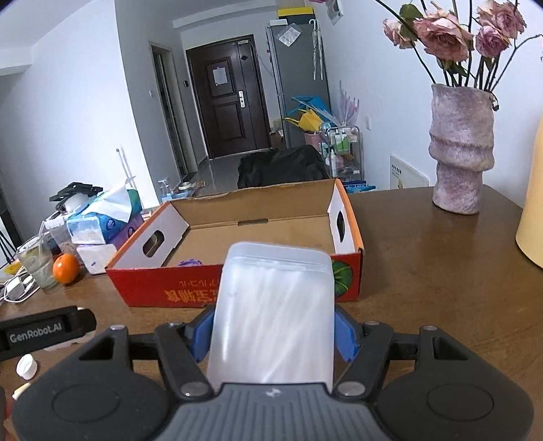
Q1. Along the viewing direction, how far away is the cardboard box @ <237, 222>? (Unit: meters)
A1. 0.508 meters

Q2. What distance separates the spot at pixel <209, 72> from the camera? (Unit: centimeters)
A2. 399.4 centimeters

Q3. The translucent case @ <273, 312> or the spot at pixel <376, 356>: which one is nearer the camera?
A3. the spot at pixel <376, 356>

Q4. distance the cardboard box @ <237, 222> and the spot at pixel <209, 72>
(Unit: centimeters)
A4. 443.1 centimeters

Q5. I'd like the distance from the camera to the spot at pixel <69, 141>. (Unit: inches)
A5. 89.5 inches

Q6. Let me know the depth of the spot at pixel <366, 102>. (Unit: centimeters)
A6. 158.9 centimeters

